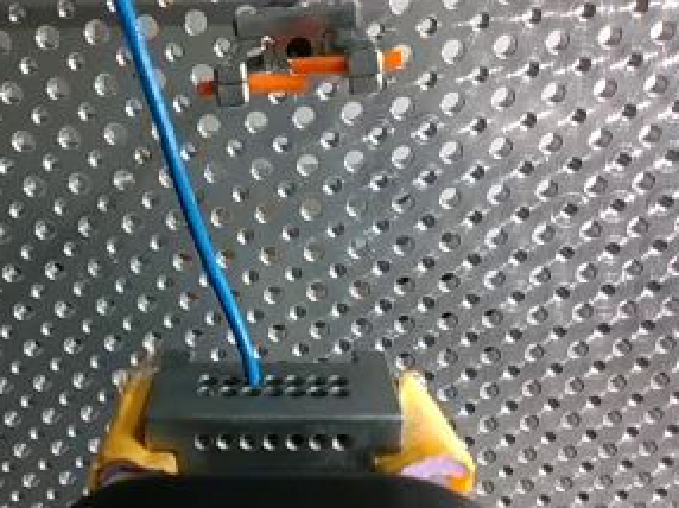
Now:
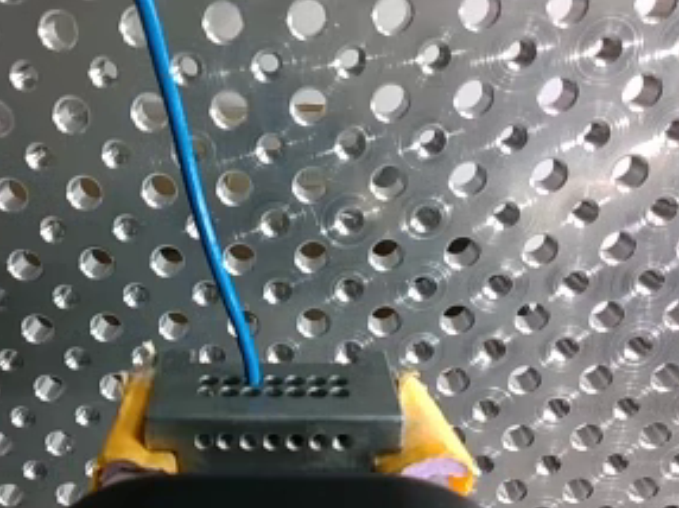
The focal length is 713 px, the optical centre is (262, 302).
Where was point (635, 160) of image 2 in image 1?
[539, 307]
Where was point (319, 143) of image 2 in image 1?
[366, 305]
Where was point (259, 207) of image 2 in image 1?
[333, 338]
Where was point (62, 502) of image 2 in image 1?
hidden
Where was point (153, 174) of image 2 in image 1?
[274, 324]
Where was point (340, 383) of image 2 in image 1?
on the gripper
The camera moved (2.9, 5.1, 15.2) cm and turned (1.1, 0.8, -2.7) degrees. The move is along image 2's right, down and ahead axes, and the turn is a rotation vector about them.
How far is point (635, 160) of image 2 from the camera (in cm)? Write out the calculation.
In image 1: (539, 307)
Lens distortion: small
With the camera's turn undone = (539, 307) rotated by (-1.1, -0.8, 2.7) degrees = (527, 333)
Shift in y = 333 - 160 = 173 px
Pixels from centre = 333 - 302 = 31 px
Depth = (focal length × move down - pixels from centre × move ahead) / shift = (713 × 5.1 - 31 × 15.2) / 173 = (3636.3 - 471.2) / 173 = 3165.1 / 173 = 18.3 cm
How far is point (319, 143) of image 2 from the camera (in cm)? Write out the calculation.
In image 1: (366, 305)
Lens distortion: small
With the camera's turn undone = (366, 305) rotated by (-1.1, -0.8, 2.7) degrees = (355, 323)
Shift in y = 323 - 143 = 180 px
Pixels from centre = 323 - 302 = 21 px
Depth = (focal length × move down - pixels from centre × move ahead) / shift = (713 × 5.1 - 21 × 15.2) / 180 = (3636.3 - 319.2) / 180 = 3317.1 / 180 = 18.4 cm
